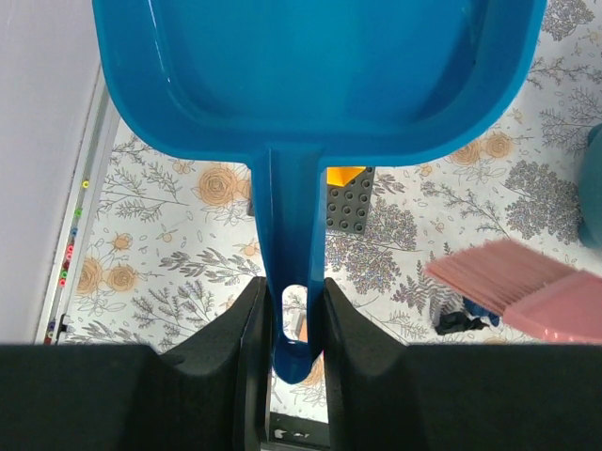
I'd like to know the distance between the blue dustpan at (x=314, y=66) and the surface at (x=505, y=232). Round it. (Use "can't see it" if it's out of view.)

The blue dustpan at (x=314, y=66) and the surface at (x=505, y=232) sit about 0.41 m from each other.

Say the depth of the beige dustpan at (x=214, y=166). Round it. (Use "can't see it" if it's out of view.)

can't see it

